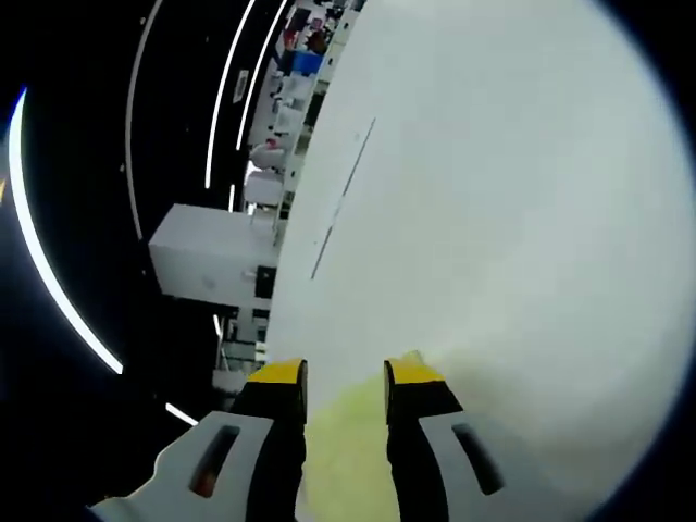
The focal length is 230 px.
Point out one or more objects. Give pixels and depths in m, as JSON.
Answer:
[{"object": "white table", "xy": [522, 196], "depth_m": 0.076}]

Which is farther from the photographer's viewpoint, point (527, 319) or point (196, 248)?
point (196, 248)

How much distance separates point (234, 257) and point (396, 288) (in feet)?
9.589

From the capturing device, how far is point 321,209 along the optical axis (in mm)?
433

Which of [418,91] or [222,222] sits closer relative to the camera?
[418,91]

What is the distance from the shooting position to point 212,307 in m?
3.354

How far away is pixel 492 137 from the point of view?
9.0cm

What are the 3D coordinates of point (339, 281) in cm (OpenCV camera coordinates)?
(-0.5, 2.4, 28.3)

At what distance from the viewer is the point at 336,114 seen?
0.445 m

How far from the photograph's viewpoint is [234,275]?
114.21 inches

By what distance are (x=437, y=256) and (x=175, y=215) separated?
380.7cm

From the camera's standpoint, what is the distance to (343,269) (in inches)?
10.97

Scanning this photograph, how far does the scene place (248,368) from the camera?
7.506m

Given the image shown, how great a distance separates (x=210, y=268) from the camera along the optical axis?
2754mm

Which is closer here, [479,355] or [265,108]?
[479,355]

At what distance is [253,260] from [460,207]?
294.8 centimetres

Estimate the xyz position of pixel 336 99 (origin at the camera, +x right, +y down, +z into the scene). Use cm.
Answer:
(-1.7, -40.6, 47.4)

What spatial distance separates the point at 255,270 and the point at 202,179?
10.419 ft
